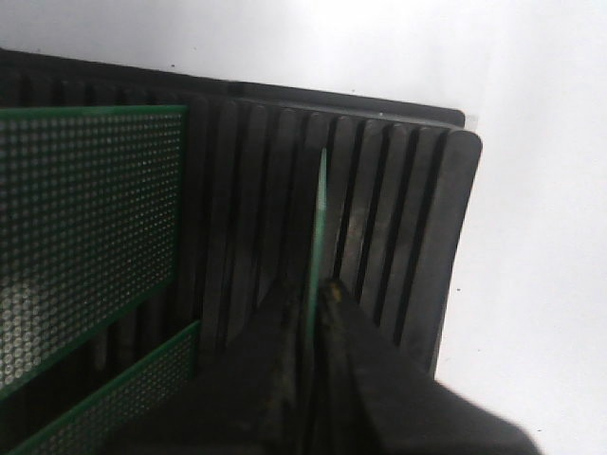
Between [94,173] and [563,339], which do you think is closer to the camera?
[94,173]

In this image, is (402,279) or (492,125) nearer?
(402,279)

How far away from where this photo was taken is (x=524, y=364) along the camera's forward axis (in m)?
0.212

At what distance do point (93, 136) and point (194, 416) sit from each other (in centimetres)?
7.3

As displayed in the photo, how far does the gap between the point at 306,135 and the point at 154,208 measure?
0.172ft

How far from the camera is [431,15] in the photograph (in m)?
0.183

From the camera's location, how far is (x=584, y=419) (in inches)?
8.65

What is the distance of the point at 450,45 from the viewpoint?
18.5cm

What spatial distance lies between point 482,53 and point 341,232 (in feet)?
0.309

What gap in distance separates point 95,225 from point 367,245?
89 millimetres

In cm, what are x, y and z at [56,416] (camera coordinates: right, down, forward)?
(-8.7, 7.4, 16.4)

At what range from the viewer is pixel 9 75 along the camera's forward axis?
0.461 ft

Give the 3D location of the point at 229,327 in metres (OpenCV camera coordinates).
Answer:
(-0.026, 0.043, 0.165)

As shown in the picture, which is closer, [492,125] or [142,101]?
[142,101]

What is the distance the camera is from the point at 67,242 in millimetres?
106

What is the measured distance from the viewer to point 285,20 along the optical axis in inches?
7.00

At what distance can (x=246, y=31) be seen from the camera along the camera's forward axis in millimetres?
177

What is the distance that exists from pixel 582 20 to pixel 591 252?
0.320ft

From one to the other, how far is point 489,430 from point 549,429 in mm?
202

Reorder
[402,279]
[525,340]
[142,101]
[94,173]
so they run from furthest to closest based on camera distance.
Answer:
[525,340], [402,279], [142,101], [94,173]

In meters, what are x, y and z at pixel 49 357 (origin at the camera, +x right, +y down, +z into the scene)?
(-0.058, 0.035, 0.107)

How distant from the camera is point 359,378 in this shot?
7.3 cm

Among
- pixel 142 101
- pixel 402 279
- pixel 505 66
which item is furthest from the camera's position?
pixel 505 66
